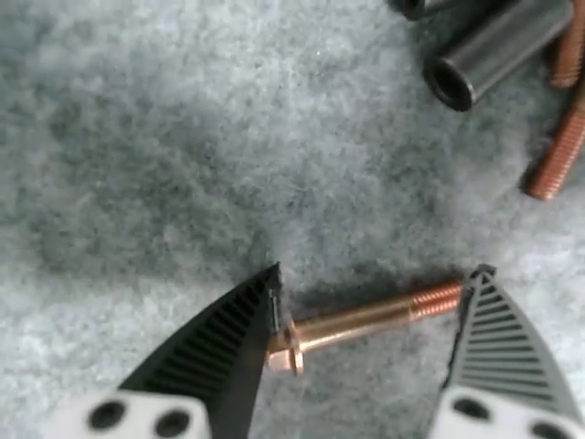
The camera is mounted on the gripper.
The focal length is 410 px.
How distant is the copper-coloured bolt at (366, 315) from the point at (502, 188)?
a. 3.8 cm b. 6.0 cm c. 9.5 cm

b.

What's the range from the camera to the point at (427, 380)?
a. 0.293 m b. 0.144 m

b.

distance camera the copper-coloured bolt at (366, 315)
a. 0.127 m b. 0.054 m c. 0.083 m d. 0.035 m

a.

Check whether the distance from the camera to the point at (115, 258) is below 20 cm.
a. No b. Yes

b.

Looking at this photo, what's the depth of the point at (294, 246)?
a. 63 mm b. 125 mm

b.

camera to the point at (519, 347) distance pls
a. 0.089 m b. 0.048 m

a.

